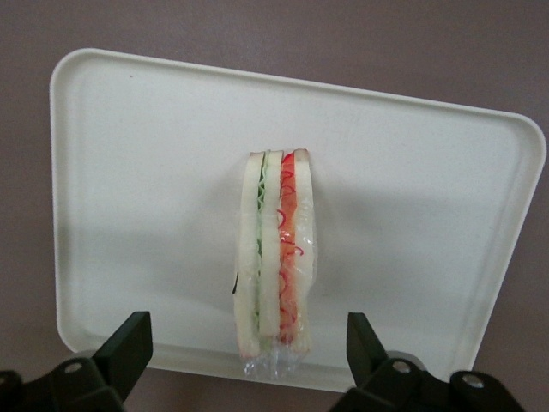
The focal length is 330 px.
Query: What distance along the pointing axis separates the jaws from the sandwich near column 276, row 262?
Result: Approximately 42 millimeters.
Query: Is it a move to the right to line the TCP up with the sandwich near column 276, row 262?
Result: Yes.
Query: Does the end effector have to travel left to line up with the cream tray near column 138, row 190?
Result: Yes.
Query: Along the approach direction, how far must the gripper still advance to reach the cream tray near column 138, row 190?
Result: Approximately 118 millimeters.
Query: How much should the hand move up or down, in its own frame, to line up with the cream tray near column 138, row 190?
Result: Up 50 millimeters.
